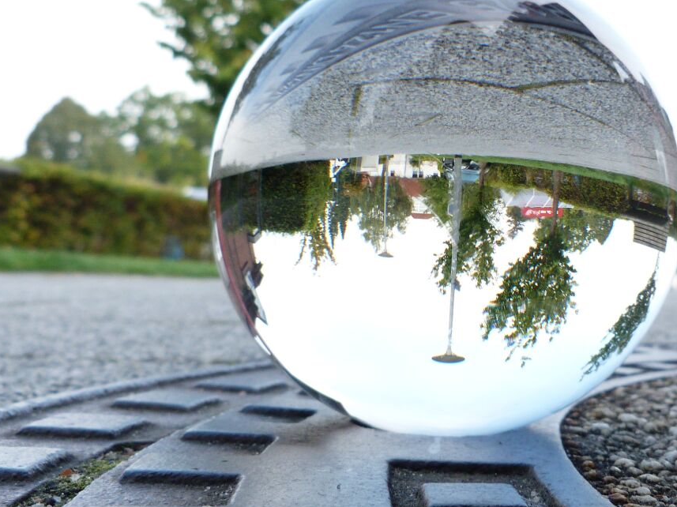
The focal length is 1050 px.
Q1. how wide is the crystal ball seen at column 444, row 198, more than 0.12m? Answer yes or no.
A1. no

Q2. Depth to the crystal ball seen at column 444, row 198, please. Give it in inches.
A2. Around 6.6in.

